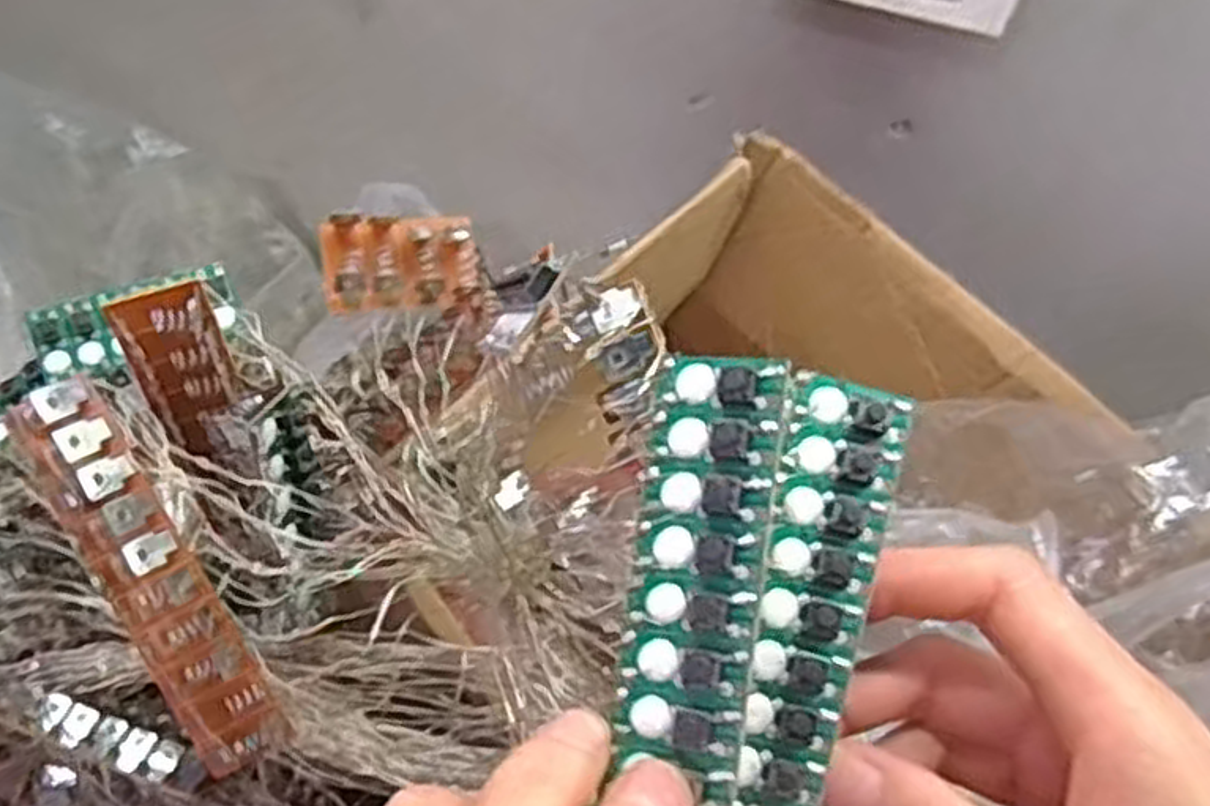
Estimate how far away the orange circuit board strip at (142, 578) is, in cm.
24.6
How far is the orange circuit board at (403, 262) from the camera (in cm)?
27.4
